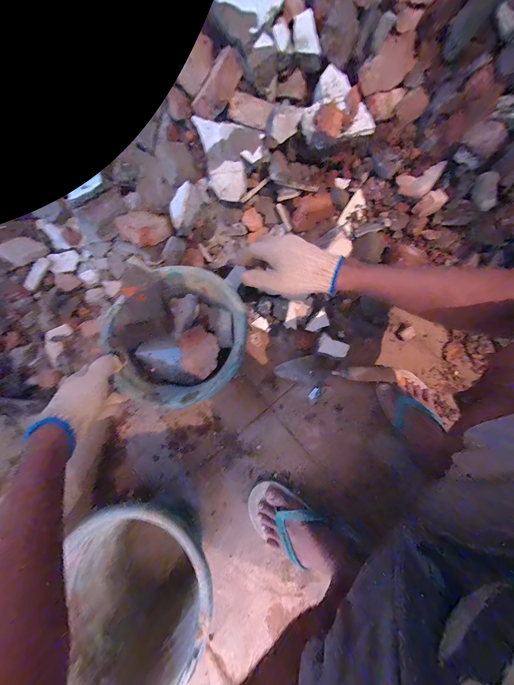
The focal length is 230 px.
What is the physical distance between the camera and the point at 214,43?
15.51 inches

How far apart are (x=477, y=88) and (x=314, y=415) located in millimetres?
710

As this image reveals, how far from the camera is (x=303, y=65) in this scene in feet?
1.323

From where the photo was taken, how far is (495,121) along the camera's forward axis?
0.442m

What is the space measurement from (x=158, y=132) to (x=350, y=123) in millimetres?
422

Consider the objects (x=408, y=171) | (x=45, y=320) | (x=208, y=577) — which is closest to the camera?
(x=208, y=577)

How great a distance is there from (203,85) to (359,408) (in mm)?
732

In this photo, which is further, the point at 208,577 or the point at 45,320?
the point at 45,320

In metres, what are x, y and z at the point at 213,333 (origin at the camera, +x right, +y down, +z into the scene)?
(-0.088, -0.018, 0.461)

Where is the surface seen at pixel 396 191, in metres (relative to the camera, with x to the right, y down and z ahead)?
(0.323, -0.352, 0.528)

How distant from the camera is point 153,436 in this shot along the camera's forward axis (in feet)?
1.784

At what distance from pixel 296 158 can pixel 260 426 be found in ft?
1.999

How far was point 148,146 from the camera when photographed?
0.533 metres

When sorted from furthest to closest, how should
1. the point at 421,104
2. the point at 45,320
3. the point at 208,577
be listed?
the point at 45,320
the point at 421,104
the point at 208,577

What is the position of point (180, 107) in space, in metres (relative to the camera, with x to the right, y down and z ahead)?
(-0.159, -0.491, 0.474)

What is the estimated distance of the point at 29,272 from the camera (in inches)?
22.74

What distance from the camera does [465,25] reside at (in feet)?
1.248

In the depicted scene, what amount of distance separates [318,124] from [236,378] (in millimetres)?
550

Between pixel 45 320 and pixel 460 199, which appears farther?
pixel 45 320

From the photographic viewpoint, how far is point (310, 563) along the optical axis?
44.4 centimetres

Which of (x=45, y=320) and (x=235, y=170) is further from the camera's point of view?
(x=45, y=320)

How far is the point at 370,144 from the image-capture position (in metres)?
0.496

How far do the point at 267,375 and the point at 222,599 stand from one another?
47.0 cm
